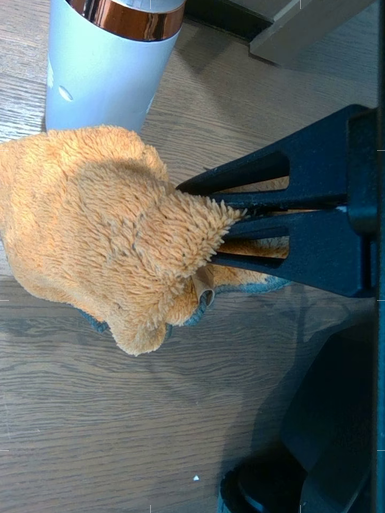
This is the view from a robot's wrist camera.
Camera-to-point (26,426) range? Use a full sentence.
Relative to the camera, point (26,426) sits at a depth of 37 cm.
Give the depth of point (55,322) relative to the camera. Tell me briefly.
The camera is separated from point (55,322) by 38 cm.
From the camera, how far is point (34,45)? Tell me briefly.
The camera's distance to point (34,45) comes out to 36 cm.
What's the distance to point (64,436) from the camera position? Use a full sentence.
From the viewpoint of this photo, point (64,436) is 38 cm away.
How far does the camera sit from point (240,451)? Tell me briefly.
The distance between the lens and point (240,451) is 48 cm.
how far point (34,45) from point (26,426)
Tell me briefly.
Going straight from point (34,45) to point (26,426) covers 41 cm.
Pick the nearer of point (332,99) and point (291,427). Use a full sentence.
Between point (332,99) and point (291,427), the one that comes first in depth is point (291,427).
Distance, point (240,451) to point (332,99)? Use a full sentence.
Measured in 3D, the distance from point (240,451) to point (332,99) is 55 cm.
